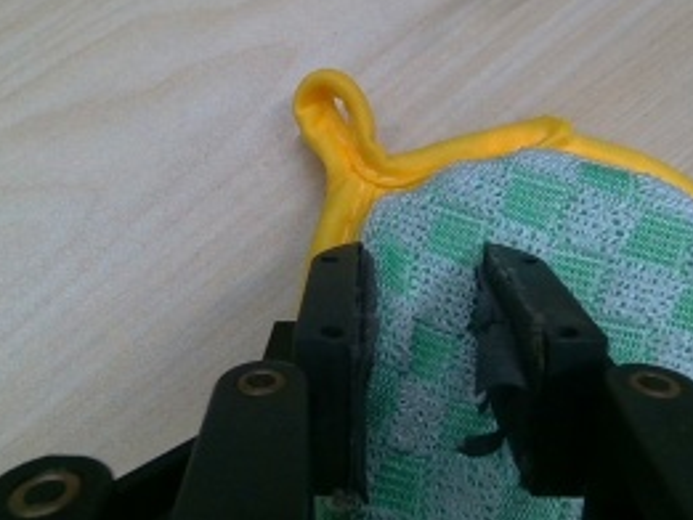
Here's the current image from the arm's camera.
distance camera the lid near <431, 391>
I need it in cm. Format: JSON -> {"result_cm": null}
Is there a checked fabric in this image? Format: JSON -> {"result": true}
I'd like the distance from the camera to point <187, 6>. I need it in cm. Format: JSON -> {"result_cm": 14.4}
